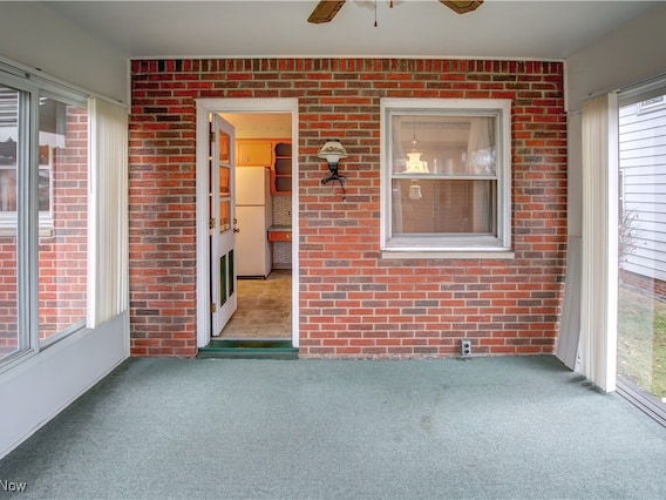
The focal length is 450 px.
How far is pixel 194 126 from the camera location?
12.4 feet

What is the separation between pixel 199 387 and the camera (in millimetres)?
3242

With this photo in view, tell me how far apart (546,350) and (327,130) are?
2.62m

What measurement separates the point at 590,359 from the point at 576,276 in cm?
63

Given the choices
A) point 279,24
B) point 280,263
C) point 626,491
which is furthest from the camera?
point 280,263

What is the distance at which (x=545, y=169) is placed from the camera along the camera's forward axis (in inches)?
148

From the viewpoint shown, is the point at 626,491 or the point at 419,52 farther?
the point at 419,52

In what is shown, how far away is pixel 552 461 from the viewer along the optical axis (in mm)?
2298

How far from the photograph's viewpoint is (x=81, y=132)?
127 inches

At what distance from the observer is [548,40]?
10.8ft

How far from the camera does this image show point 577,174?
3.55 meters

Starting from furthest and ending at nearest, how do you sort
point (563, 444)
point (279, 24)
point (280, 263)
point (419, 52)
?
point (280, 263), point (419, 52), point (279, 24), point (563, 444)

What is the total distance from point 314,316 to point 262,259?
3.45 metres

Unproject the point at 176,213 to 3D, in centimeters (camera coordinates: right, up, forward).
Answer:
(-129, 31, 377)

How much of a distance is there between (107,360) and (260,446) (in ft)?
5.56

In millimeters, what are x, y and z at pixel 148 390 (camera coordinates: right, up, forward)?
(-1291, -980, 3192)

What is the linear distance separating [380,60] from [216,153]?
1.62 meters

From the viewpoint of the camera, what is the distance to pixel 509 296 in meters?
3.82

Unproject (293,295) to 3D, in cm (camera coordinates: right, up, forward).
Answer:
(-34, -39, 391)

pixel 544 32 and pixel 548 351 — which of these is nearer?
pixel 544 32

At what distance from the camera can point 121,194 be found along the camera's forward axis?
3.59 meters

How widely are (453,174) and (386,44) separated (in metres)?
1.20
